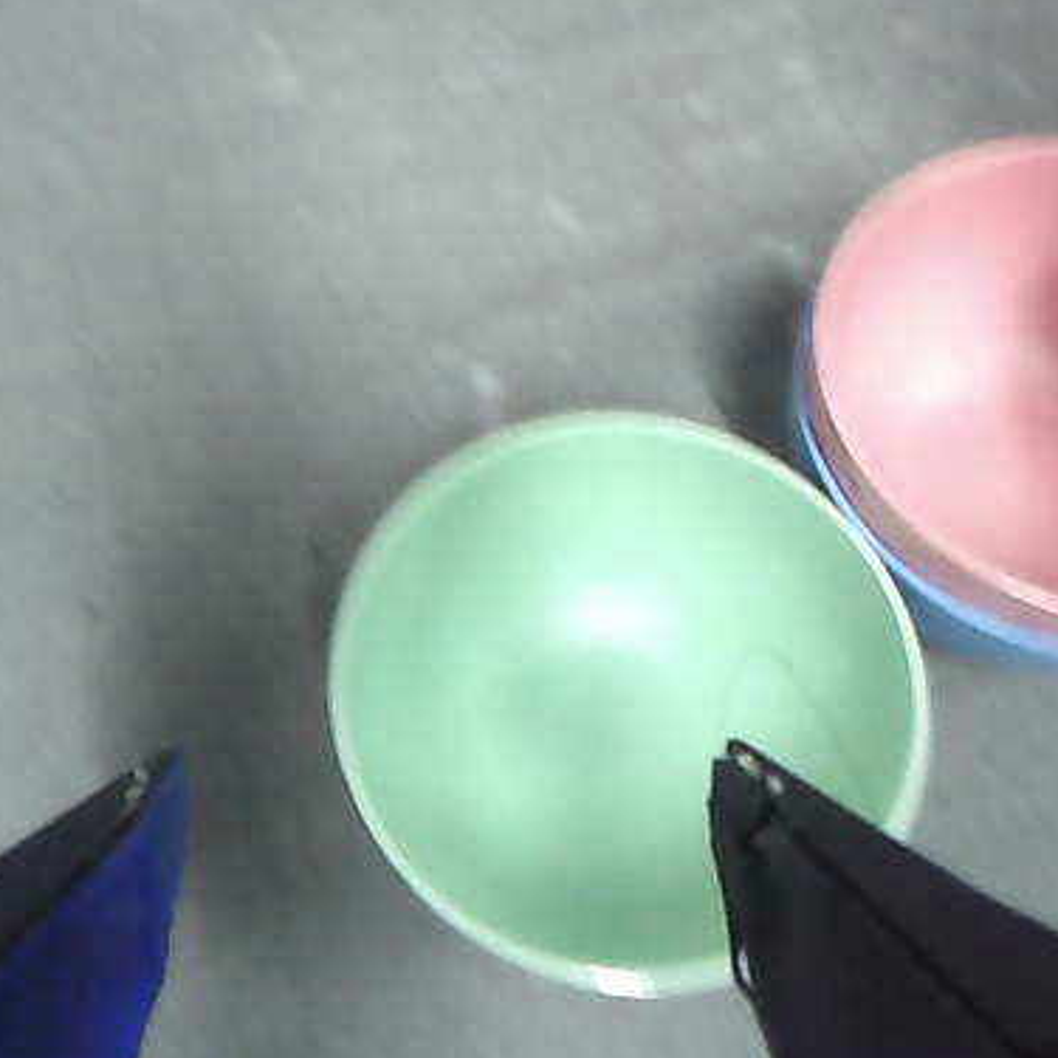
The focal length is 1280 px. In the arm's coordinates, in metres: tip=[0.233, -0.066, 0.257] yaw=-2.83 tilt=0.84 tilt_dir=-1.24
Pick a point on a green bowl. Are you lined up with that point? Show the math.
Green bowl: pixel (605, 596)
Where the gripper would land if it went straight down: (478, 1047)
Error right in the image ≈ 0.041 m
Error up in the image ≈ 0.128 m
Image right, in the arm's axes = (cos(yaw), sin(yaw)) = (cos(-2.83), sin(-2.83)) = (-0.952, -0.307)
Image up, in the arm's axes = (-sin(yaw), cos(yaw)) = (0.307, -0.952)
Move = error right × image right + error up × image up = 0.041 × (-0.952, -0.307) + 0.128 × (0.307, -0.952) = (0.000, -0.134) m
Goal = tip + move = (0.233, -0.066) + (0.000, -0.134) = (0.233, -0.200) m
Distance to move = √(0.000² + (-0.134)²) = 0.134 m
Lined up (within 0.02 m)? 0.134 ≥ 0.02, so no
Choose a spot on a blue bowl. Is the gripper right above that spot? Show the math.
Blue bowl: pixel (955, 624)
Where the gripper would land if it went straight down: (478, 1047)
Error right in the image ≈ 0.131 m
Error up in the image ≈ 0.100 m
Image right, in the arm's axes = (cos(yaw), sin(yaw)) = (cos(-2.83), sin(-2.83)) = (-0.952, -0.307)
Image up, in the arm's axes = (-sin(yaw), cos(yaw)) = (0.307, -0.952)
Move = error right × image right + error up × image up = 0.131 × (-0.952, -0.307) + 0.100 × (0.307, -0.952) = (-0.094, -0.135) m
Goal = tip + move = (0.233, -0.066) + (-0.094, -0.135) = (0.139, -0.201) m
Distance to move = √((-0.094)² + (-0.135)²) = 0.165 m
Lined up (within 0.02 m)? 0.165 ≥ 0.02, so no
